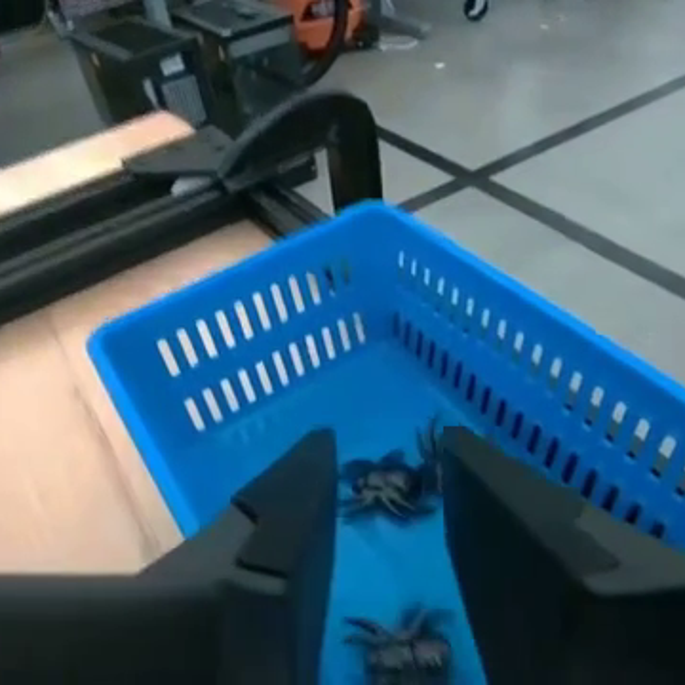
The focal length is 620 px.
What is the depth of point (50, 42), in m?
3.687
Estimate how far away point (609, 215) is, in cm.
175.2
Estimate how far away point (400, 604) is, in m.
0.172
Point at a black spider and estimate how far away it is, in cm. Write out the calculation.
Position in the image: (408, 653)
Edges: (351, 645), (450, 645)
Size in the image = 450 − 351 = 99 px
Physical size ≈ 2.6 cm
Depth = focal length × physical size / size in the image = 620 × 2.6 / 99 = 16.3 cm
